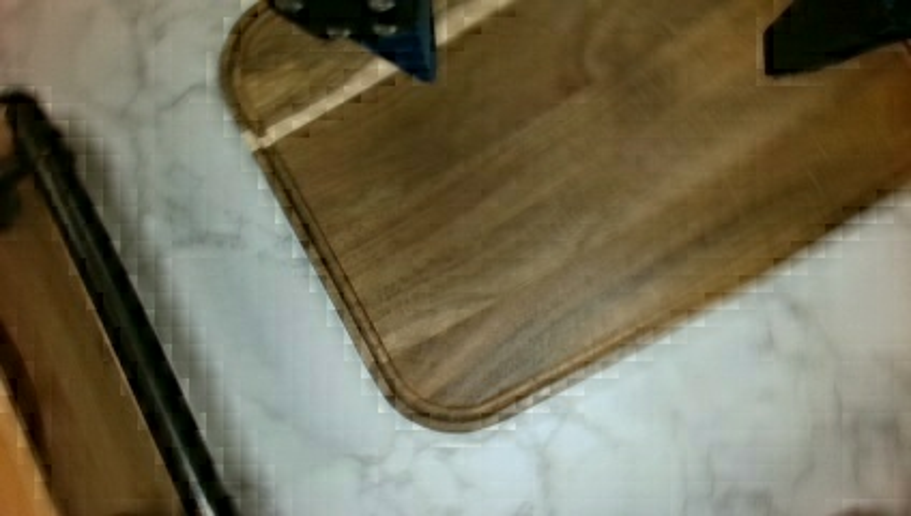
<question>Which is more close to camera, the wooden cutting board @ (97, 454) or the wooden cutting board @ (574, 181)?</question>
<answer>The wooden cutting board @ (97, 454).</answer>
